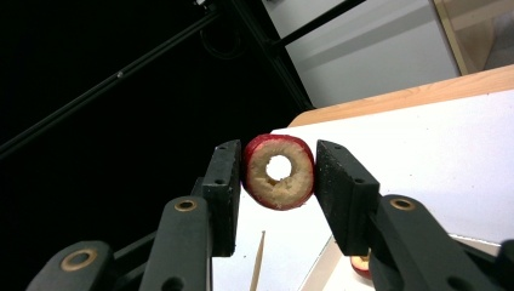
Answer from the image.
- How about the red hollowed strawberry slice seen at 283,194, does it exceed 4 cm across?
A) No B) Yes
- A)
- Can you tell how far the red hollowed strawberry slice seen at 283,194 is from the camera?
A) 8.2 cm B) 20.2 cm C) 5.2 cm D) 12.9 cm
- A)
